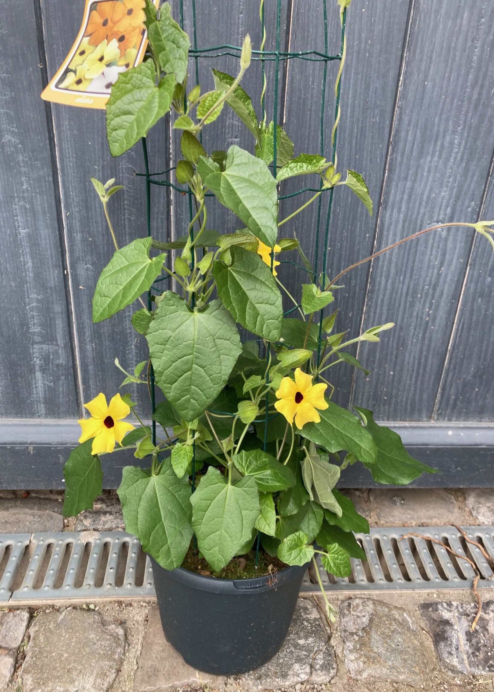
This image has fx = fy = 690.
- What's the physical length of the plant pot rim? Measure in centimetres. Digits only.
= 16.3
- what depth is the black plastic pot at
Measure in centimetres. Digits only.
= 76.6
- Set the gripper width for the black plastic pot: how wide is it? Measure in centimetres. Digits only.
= 15.0
